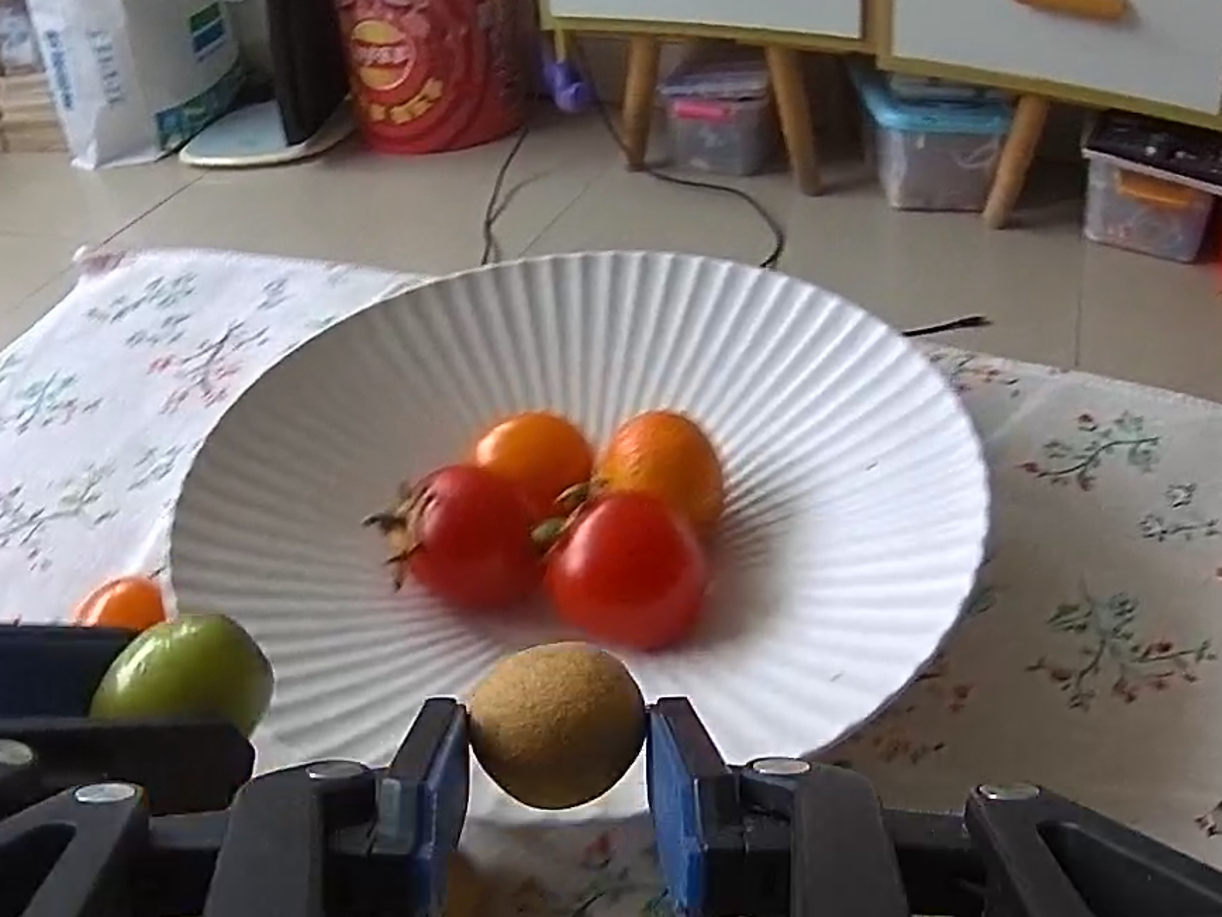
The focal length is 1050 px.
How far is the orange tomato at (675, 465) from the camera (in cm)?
26.5
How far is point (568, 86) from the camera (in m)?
1.185
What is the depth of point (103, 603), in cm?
25.9
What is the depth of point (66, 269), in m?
1.233
